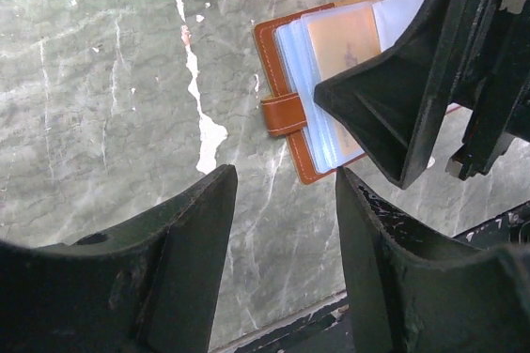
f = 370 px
1. If the tan credit card at (345, 40) were pushed sideways toward the image's nearest edge, would it go left or right?
A. right B. left
A. right
2. Does a rightward nudge carry the tan credit card at (345, 40) toward the centre or away from the centre of the image?
A. away from the centre B. toward the centre
A. away from the centre
